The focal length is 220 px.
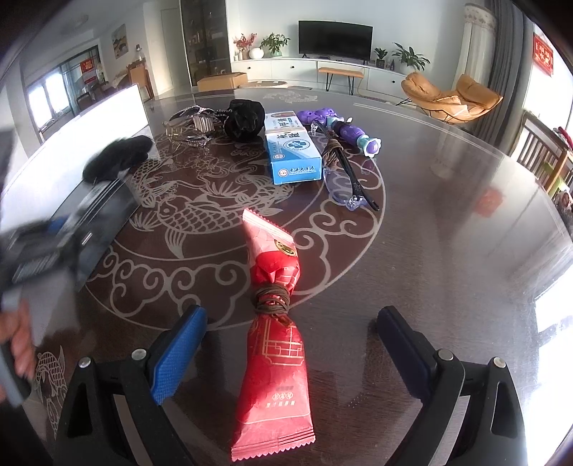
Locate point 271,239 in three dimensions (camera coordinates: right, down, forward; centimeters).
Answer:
(-0.9, -0.3, 10.5)

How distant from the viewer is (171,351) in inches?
2.82

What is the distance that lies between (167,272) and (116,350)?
2.70 inches

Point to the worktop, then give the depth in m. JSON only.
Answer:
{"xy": [448, 251], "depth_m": 0.143}

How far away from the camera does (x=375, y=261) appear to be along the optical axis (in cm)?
13.9

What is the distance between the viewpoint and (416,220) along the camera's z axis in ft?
0.533

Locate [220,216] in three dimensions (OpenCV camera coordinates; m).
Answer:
(-0.055, -0.023, 0.167)

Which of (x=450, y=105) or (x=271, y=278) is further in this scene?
(x=450, y=105)

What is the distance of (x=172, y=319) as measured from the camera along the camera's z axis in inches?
4.59

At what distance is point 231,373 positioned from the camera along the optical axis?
9.9 centimetres

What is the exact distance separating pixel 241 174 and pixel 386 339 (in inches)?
7.16

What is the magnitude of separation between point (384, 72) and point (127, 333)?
2.778 m

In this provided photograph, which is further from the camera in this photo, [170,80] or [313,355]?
[170,80]

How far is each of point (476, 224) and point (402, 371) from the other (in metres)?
0.179

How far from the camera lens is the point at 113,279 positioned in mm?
132

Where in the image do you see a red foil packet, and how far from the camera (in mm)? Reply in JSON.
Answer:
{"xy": [276, 358], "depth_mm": 76}

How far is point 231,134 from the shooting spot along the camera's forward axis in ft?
0.748

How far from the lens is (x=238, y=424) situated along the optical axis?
60 mm

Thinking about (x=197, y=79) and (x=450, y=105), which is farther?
(x=197, y=79)

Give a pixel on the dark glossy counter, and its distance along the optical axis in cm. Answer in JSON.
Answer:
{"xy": [448, 222], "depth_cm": 16.1}
